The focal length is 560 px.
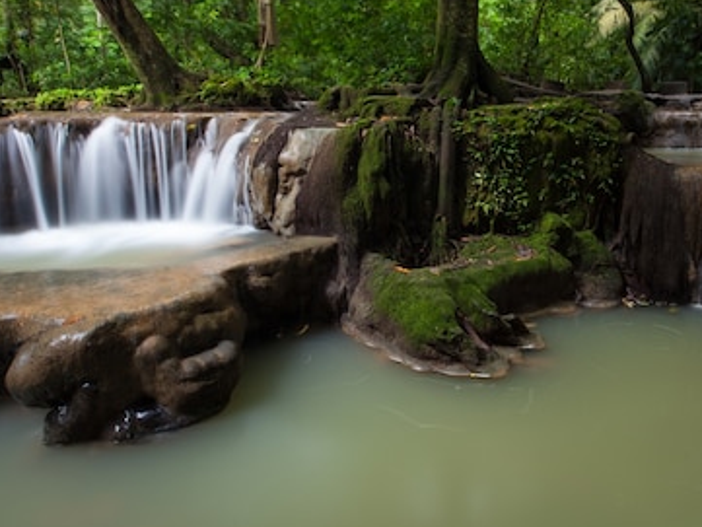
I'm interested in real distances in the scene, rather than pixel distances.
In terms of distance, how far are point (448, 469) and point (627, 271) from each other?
347cm

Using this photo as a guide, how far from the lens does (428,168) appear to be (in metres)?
5.81

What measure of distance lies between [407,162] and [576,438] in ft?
11.1

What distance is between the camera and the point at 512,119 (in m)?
5.65

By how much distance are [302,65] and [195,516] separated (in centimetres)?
929

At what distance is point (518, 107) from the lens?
19.2 ft

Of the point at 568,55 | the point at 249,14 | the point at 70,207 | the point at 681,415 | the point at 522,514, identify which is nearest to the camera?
the point at 522,514

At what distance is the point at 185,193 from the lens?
685 centimetres

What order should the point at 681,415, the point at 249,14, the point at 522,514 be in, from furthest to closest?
the point at 249,14 → the point at 681,415 → the point at 522,514

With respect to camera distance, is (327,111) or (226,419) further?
(327,111)

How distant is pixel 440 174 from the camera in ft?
19.0

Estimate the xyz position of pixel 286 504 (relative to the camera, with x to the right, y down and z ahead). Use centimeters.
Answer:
(-29, 120, 292)

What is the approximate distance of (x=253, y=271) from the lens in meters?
4.68

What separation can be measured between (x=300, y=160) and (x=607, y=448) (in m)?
4.15

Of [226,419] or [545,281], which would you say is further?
[545,281]

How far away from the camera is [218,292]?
408cm

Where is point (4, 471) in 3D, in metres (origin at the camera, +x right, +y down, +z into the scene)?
(-1.78, 1.09, 3.36)

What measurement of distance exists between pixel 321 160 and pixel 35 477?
3.52 meters

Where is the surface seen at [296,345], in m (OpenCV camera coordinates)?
(-0.41, 0.67, 4.78)

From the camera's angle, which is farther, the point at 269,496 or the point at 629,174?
the point at 629,174

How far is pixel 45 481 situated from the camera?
10.6 feet

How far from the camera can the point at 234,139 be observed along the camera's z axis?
666cm

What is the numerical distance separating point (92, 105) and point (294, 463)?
8.29m
